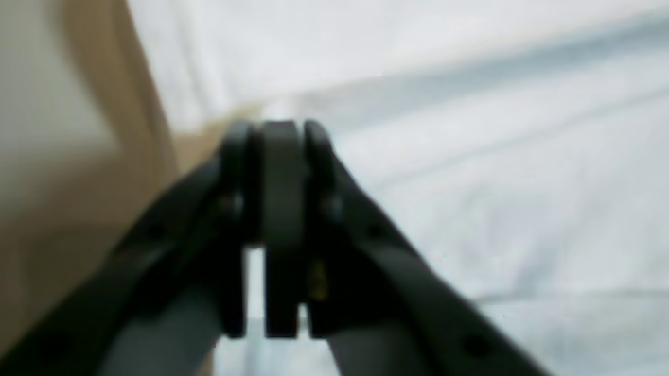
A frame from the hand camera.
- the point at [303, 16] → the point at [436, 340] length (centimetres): 11.3
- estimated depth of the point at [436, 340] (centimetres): 6.6
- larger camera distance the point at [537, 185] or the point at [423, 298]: point at [537, 185]
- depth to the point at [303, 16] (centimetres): 15.2
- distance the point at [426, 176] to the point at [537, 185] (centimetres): 3.3
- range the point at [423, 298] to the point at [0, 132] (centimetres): 15.6
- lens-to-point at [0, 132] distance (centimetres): 16.1
